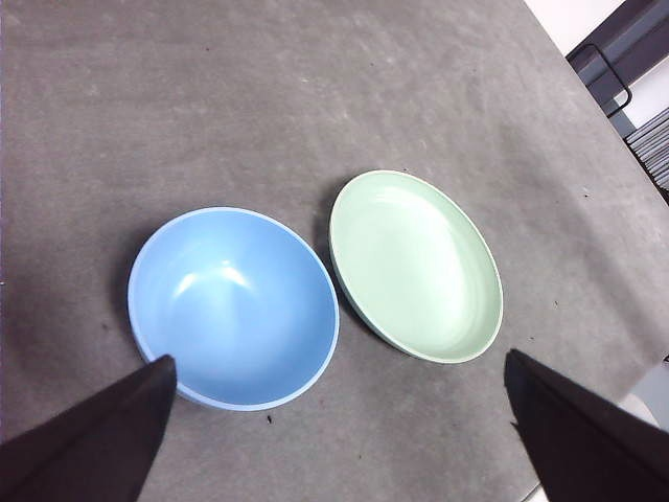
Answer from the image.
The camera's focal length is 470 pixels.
Whether the blue bowl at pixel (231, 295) is to the gripper's right. Answer yes or no. No.
Should you shift left or right to be lined up with the green plate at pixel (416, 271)? Right.
From this vantage point, how far off is the green plate in mm? 464 mm.
